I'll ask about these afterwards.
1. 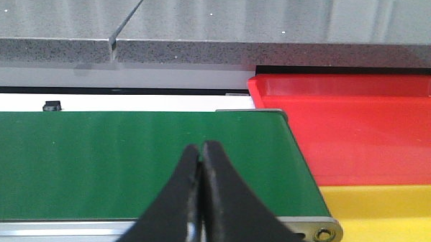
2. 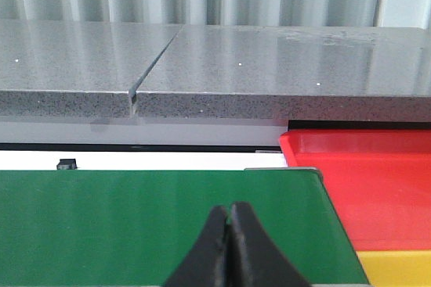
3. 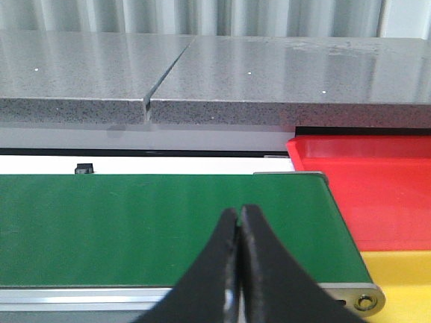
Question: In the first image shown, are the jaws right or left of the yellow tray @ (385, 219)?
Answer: left

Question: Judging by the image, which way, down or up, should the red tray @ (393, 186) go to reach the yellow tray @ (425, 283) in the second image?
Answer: down

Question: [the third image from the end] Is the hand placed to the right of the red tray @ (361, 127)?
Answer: no

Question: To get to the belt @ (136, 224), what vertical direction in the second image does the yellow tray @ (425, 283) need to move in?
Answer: up

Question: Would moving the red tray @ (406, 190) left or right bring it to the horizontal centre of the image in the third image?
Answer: left

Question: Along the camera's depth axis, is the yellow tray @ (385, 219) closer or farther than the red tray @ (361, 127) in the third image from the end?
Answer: closer

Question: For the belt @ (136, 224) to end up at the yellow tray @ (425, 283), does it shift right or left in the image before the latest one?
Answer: right

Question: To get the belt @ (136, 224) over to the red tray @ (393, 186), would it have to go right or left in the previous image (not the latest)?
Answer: right

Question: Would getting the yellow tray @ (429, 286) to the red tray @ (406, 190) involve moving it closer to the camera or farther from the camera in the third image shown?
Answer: farther

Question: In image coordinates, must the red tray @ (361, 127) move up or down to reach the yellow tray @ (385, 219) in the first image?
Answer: down

